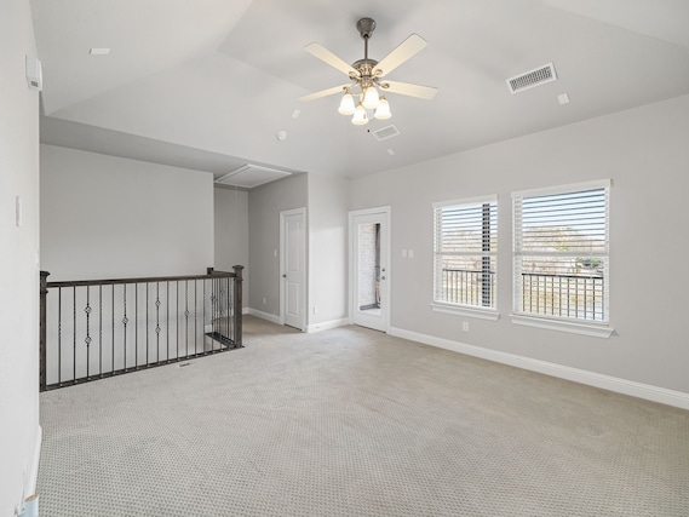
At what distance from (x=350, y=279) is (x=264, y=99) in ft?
10.7

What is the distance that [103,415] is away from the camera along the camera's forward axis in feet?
9.65

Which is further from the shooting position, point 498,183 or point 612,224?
point 498,183

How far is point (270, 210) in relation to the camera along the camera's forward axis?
689cm

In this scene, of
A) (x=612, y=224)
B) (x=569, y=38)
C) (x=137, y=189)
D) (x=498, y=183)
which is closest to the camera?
(x=569, y=38)

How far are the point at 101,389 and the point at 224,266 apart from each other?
13.6 ft

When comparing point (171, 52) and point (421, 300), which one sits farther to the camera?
point (421, 300)

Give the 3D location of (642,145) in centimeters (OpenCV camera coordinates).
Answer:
(281, -106, 330)

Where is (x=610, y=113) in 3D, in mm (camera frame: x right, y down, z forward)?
(2628, -1433, 3450)

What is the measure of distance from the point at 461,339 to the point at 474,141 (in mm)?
2591

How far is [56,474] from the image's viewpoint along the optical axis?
7.17 ft

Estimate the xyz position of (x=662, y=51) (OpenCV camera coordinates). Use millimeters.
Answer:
(2527, -1643, 2770)

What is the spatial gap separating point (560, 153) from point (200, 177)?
5.12 meters

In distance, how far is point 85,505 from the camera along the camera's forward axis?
1.94 m

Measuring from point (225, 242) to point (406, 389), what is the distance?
528cm

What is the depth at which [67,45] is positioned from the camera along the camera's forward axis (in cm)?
240

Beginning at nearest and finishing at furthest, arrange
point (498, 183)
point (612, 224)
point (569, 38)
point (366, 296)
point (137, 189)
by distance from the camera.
point (569, 38), point (612, 224), point (498, 183), point (137, 189), point (366, 296)

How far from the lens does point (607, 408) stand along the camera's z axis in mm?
3095

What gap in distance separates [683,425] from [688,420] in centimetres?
14

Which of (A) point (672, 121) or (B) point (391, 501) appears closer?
(B) point (391, 501)

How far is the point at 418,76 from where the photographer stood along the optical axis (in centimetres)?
366

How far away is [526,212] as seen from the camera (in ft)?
13.5

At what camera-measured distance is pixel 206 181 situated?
5.88m
